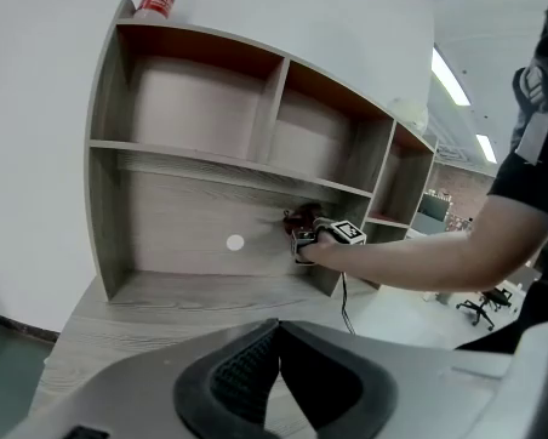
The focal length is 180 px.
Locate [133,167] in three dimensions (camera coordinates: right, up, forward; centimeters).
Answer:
(-32.1, 12.3, 35.6)

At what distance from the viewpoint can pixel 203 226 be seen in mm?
471

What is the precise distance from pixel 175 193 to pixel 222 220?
14.0cm

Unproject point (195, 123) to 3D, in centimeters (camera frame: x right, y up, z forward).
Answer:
(-17.9, 22.5, 38.0)

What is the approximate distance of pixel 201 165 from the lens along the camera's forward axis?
1.334 feet

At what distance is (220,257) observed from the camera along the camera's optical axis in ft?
1.702

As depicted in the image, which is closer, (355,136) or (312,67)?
(312,67)

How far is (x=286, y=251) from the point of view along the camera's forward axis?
59.1 cm

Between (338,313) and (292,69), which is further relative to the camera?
(338,313)

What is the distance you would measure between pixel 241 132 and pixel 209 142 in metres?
0.082

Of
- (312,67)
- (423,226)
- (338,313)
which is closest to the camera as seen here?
(312,67)

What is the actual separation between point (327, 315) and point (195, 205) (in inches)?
18.60

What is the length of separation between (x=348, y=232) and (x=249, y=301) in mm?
310

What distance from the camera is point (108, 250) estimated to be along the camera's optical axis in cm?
32.3

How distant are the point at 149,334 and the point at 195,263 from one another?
0.237 m

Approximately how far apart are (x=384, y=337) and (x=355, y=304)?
14.2cm

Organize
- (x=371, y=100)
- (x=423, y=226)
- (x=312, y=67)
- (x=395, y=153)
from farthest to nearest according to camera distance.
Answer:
(x=423, y=226), (x=395, y=153), (x=371, y=100), (x=312, y=67)

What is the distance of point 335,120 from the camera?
487mm

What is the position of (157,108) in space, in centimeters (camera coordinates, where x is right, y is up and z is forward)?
(-26.1, 25.3, 33.9)

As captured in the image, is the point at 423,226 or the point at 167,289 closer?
the point at 167,289

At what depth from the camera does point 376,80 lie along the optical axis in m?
0.476

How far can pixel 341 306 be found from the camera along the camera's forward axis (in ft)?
1.708

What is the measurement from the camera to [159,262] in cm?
46.0
